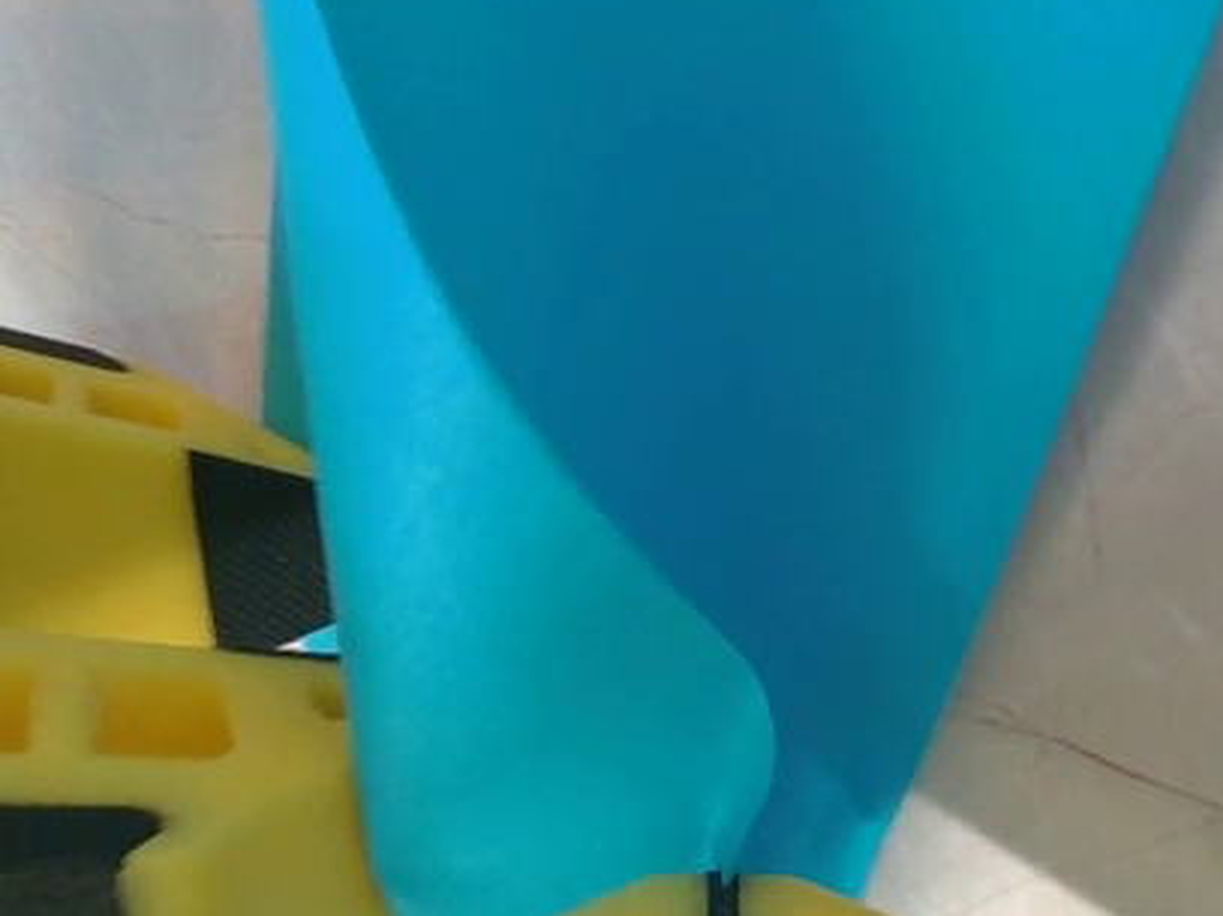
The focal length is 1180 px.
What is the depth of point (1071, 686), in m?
0.091
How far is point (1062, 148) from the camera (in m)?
0.077
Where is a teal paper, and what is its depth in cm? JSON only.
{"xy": [725, 112], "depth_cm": 8.3}
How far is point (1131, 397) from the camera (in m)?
0.082
